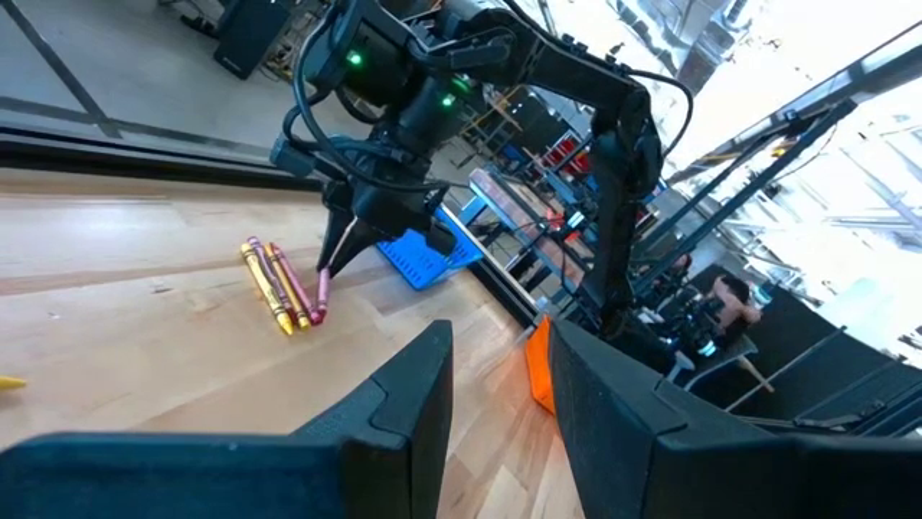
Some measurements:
Pretend the robot grabs the blue basket at column 424, row 267 and brings it to the yellow crayon at column 248, row 251. Does the gripper carry it left or right in the frame?
Left.
Determine whether a 20 cm forward translation of the gripper moves the fingertips beyond the point level with the yellow crayon at column 248, row 251.
No.
